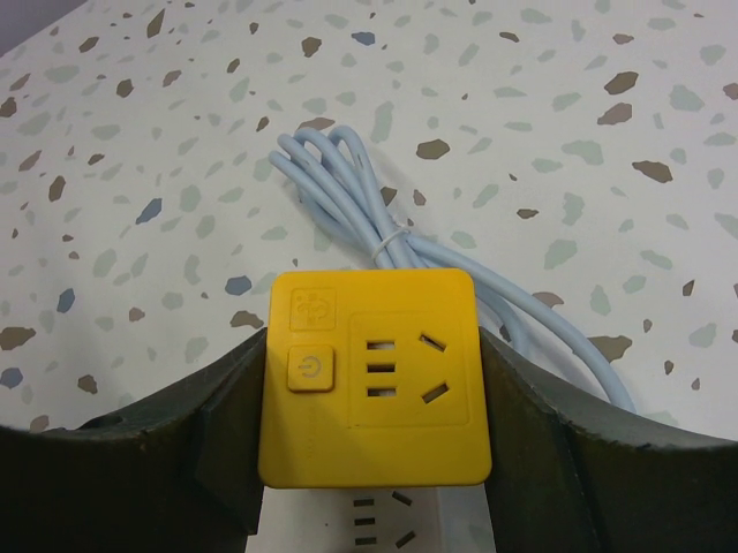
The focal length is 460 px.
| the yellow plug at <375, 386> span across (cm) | 5.8 |
